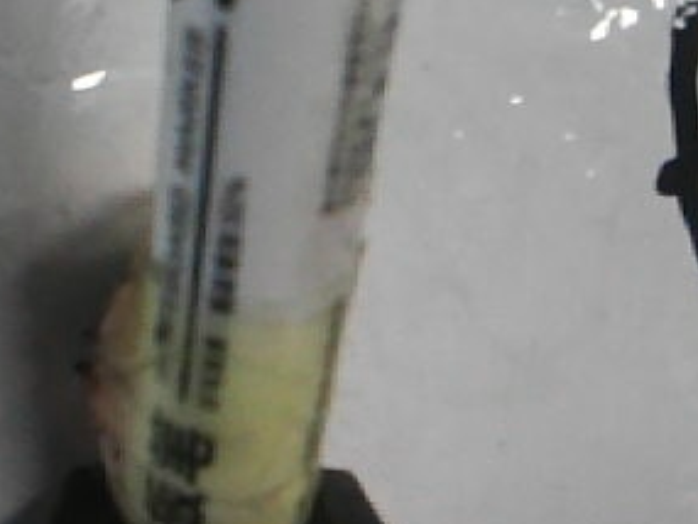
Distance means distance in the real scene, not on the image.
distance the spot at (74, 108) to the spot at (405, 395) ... 4.7 cm
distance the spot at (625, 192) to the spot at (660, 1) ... 2.1 cm
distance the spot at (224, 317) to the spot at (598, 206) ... 7.0 cm
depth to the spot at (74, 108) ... 10.0 cm
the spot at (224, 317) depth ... 7.6 cm
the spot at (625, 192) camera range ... 13.8 cm
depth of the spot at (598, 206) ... 13.6 cm
